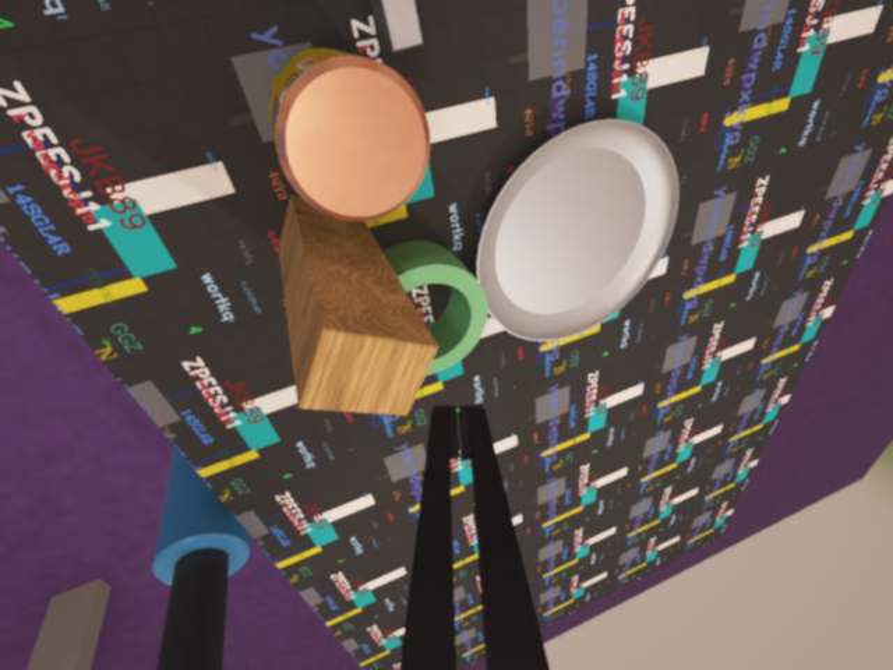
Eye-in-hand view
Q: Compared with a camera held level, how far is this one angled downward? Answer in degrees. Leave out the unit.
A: 50
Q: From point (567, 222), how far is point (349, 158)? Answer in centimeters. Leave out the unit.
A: 25.3
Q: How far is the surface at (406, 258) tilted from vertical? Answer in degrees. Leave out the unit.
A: 0
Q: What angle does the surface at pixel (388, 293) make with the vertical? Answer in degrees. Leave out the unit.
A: 0
